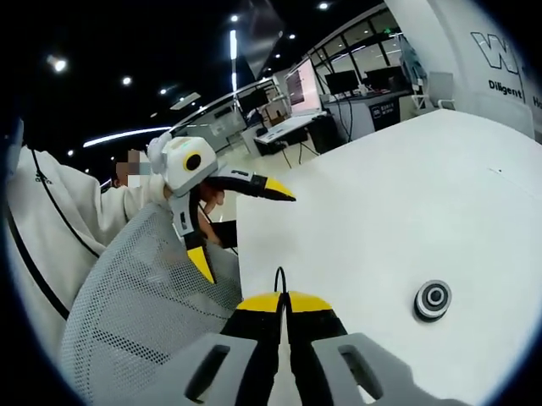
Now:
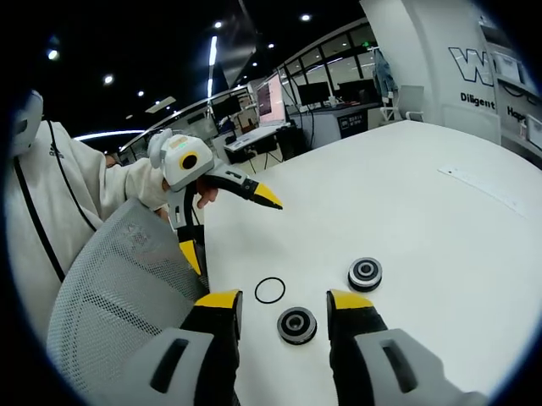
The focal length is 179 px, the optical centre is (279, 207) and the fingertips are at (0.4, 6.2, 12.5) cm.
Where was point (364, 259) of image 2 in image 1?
[433, 282]
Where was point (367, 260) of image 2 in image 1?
[437, 285]
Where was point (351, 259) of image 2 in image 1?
[418, 282]
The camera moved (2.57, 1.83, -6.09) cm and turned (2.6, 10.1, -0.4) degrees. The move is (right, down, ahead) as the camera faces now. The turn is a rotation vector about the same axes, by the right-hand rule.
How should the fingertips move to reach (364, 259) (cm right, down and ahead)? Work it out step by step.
Match in image 1: (433, 282)
Lens distortion: too large to triangulate
Estimated depth ≈ 20.1 cm
Right of the camera ≈ 10.7 cm
Down from the camera ≈ 6.5 cm
Offset = (right, down, depth) - fingertips = (10.7, 6.5, 20.1) - (0.4, 6.2, 12.5) = (10.3, 0.3, 7.6) cm
Would the fingertips close on that exact spot? no
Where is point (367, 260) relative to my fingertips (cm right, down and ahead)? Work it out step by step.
Match in image 1: (437, 285)
Lens distortion: too large to triangulate
Estimated depth ≈ 19.7 cm
Right of the camera ≈ 11.0 cm
Down from the camera ≈ 6.6 cm
Offset = (right, down, depth) - fingertips = (11.0, 6.6, 19.7) - (0.4, 6.2, 12.5) = (10.6, 0.4, 7.2) cm
Would the fingertips close on that exact spot? no
